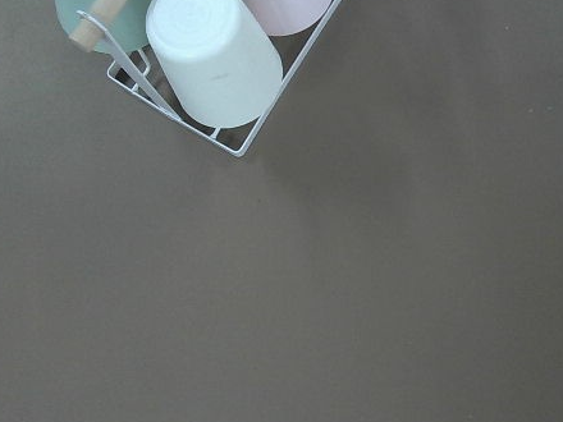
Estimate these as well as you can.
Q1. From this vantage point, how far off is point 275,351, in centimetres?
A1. 46.7cm

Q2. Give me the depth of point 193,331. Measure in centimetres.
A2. 47.5cm

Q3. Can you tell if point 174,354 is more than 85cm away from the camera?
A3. Nope

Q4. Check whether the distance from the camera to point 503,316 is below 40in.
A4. Yep

